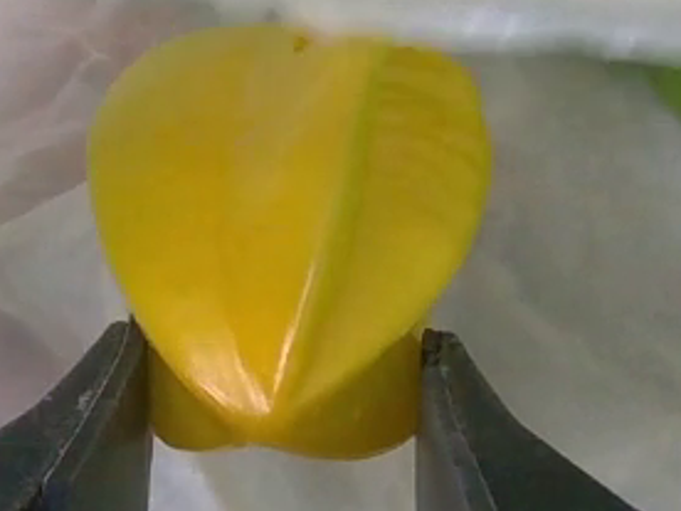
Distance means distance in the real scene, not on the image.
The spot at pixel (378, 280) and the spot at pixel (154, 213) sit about 0.03 meters from each other.
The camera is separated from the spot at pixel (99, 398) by 0.11 meters.
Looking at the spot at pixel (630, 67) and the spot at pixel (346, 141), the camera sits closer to the spot at pixel (346, 141).
